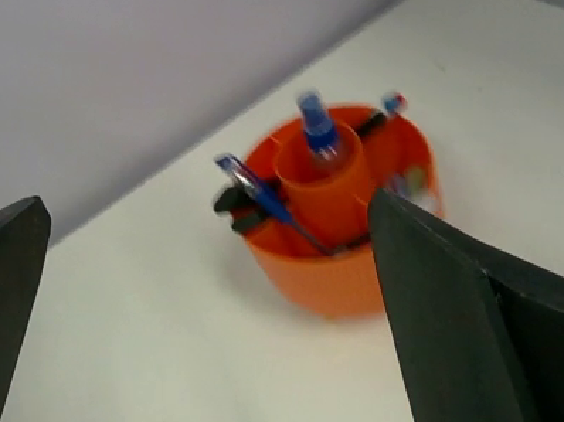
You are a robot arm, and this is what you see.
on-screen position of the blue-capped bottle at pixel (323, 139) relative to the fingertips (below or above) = above
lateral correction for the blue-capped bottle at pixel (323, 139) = right
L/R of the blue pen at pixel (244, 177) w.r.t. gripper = right
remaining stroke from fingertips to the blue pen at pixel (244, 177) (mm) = 149
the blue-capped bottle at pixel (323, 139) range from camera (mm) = 374
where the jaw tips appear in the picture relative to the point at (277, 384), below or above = above
